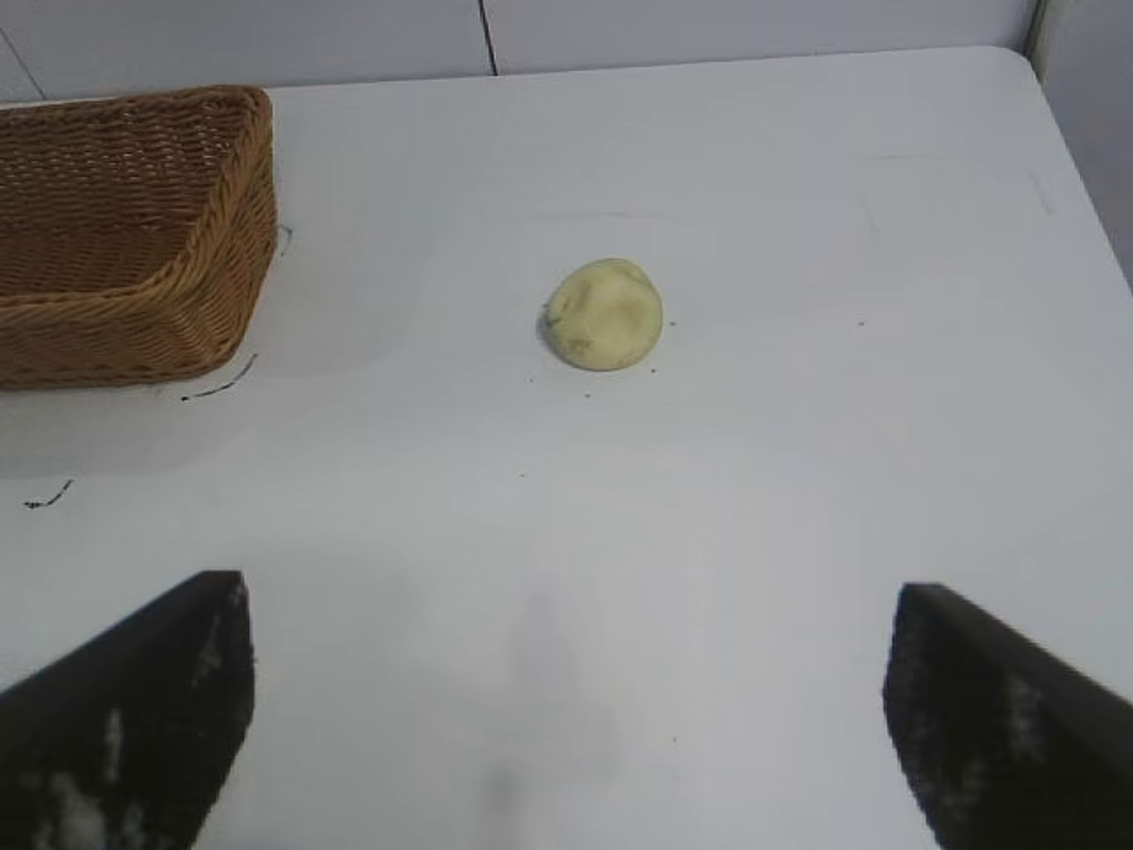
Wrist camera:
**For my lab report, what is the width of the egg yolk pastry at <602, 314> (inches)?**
2.7

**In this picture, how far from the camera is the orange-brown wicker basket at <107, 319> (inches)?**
17.5

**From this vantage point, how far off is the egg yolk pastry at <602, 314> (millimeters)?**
480

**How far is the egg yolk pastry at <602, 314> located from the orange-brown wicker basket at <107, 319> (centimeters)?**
24.5

